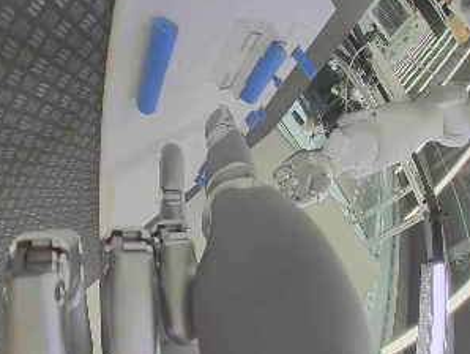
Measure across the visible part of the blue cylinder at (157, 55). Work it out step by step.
True size ≈ 5.6 cm
Edge pixels: (142, 112), (167, 19)
Apparent size = √((167 − 142)² + (112 − 19)²) = 96 px
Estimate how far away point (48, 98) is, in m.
0.096
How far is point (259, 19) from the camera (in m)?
0.176
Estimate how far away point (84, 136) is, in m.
0.143
